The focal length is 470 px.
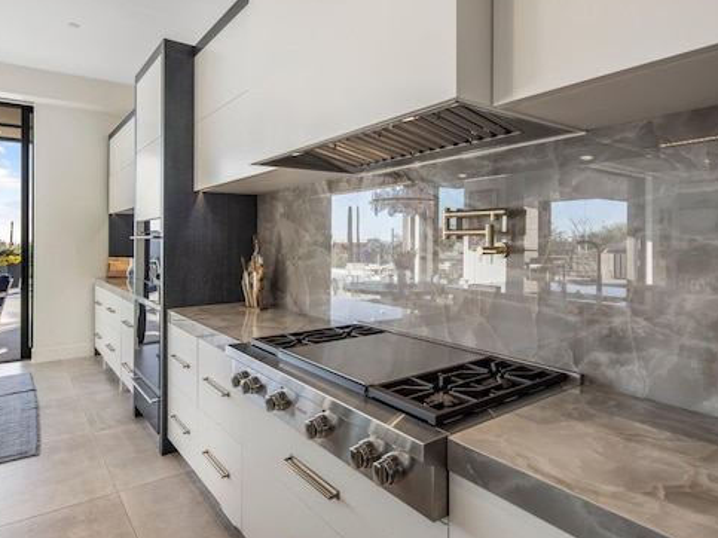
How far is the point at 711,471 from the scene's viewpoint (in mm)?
780

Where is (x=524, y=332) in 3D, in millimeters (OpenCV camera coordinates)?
(521, 199, 1449)

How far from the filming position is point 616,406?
1098 mm

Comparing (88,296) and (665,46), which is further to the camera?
(88,296)

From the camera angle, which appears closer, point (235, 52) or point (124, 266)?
point (235, 52)

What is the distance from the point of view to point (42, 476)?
2.56 meters

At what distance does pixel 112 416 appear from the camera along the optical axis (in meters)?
3.43

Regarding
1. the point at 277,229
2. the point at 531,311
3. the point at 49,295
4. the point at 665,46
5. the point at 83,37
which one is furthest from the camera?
the point at 49,295

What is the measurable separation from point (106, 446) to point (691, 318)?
317 centimetres

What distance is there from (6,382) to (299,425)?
4.12 m

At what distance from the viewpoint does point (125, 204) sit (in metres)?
4.68

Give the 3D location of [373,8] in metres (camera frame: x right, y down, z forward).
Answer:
(0.04, -0.70, 1.26)

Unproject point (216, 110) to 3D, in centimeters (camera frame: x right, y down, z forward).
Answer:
(-78, -86, 257)

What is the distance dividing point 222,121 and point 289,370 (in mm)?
1578

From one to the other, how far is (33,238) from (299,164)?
172 inches

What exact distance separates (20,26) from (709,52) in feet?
14.6

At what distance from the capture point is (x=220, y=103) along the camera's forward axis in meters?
2.51

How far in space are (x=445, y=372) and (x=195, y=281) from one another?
198 centimetres

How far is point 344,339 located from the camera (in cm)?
187

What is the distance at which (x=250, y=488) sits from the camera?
1.78 meters

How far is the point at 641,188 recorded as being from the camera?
1.16 metres

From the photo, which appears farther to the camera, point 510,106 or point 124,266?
point 124,266

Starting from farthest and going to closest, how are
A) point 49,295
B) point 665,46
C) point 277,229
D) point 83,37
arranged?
point 49,295, point 83,37, point 277,229, point 665,46
